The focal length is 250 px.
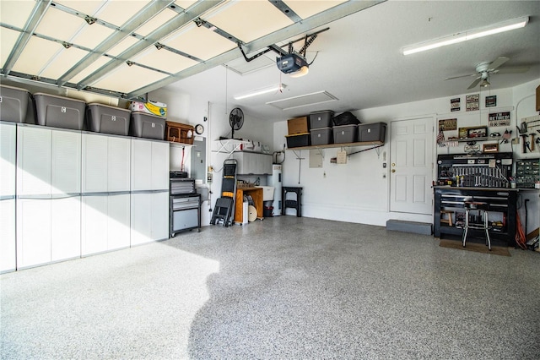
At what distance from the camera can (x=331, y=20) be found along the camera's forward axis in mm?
1994

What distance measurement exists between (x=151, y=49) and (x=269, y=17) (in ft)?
4.40

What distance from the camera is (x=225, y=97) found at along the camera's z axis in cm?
574

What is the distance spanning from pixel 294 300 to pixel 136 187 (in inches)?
131

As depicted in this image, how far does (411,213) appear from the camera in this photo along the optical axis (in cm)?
596

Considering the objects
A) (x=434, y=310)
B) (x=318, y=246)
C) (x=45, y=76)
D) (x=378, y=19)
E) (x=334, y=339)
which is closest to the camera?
(x=334, y=339)

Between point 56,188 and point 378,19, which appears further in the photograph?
point 56,188

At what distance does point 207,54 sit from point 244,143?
338 cm

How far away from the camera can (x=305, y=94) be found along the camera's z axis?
5.41 meters

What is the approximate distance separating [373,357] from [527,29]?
4010 millimetres

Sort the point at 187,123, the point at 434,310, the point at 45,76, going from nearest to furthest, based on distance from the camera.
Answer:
the point at 434,310, the point at 45,76, the point at 187,123

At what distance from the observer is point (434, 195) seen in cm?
511

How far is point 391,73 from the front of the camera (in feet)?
14.0

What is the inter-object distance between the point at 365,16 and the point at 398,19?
0.39 metres

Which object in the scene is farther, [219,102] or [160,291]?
[219,102]

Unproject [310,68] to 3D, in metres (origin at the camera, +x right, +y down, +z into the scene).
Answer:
(0.68, -1.83, 4.11)

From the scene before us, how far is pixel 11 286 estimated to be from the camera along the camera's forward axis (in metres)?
2.76

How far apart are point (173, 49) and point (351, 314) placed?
3.13 m

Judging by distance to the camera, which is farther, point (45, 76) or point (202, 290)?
point (45, 76)

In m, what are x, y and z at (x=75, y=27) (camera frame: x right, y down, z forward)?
(-1.76, -1.38, 2.25)

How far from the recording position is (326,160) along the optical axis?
23.9 ft

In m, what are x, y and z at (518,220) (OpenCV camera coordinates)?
(4.65, 0.75, 4.66)

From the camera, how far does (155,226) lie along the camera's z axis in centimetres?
458
